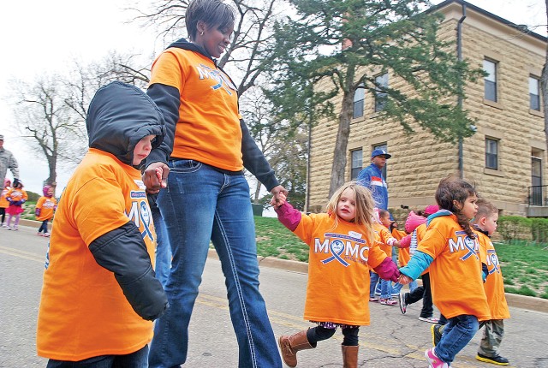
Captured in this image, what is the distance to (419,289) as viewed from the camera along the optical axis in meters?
5.73

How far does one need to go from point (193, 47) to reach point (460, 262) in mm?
2548

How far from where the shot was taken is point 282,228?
16172 mm

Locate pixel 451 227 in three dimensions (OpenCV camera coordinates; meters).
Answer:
(1.44, 0.35, 3.63)

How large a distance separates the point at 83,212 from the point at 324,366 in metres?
2.39

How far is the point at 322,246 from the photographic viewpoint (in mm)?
3316

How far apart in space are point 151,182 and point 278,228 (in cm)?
1383

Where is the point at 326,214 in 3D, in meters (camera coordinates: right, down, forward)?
(0.41, 0.24, 3.53)

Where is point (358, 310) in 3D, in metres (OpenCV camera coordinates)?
(0.59, 0.88, 3.13)

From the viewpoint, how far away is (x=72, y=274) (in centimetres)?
170

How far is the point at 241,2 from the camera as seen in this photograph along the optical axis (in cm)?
2477

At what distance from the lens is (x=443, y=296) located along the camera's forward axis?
11.4ft

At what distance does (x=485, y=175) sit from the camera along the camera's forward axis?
18.9 metres

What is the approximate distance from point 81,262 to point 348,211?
2.09 metres

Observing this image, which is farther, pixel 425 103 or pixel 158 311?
pixel 425 103

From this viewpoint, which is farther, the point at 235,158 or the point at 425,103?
the point at 425,103

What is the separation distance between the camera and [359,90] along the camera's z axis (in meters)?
22.7

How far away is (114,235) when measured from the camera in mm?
1605

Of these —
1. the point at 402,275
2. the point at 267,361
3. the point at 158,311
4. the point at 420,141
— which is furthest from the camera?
the point at 420,141

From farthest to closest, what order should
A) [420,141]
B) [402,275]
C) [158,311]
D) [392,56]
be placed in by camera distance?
[420,141], [392,56], [402,275], [158,311]

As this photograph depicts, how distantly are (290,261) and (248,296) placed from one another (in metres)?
6.88

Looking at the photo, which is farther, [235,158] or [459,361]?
[459,361]

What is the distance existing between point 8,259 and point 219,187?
6.66 metres
